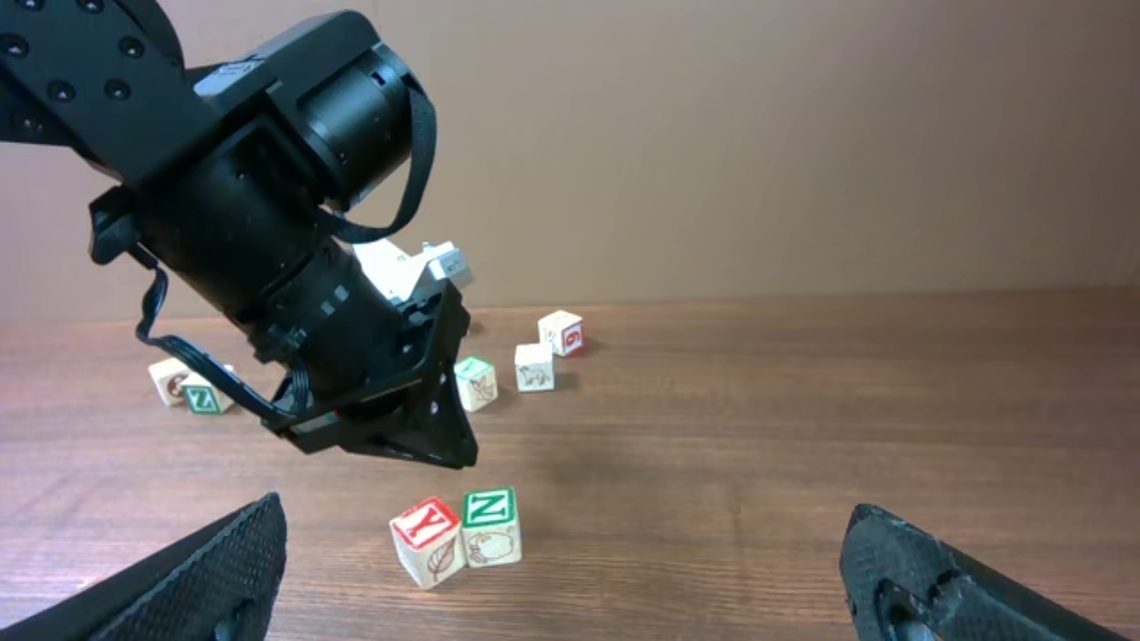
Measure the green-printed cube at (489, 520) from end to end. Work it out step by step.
Actual size ≈ 4.2 cm
Edge pixels: (486, 489), (494, 565)
Size in the image = √((494 - 486)² + (565 - 489)²) = 76 px
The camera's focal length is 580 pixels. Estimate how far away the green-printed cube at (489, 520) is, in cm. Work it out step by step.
Depth = focal length × actual size / size in the image = 580 × 4.2 / 76 = 32.1 cm
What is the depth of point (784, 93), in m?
0.542
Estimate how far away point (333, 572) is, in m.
0.329
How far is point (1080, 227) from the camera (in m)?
0.569
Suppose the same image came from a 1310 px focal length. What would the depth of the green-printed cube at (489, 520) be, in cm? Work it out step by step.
Depth = focal length × actual size / size in the image = 1310 × 4.2 / 76 = 72.4 cm
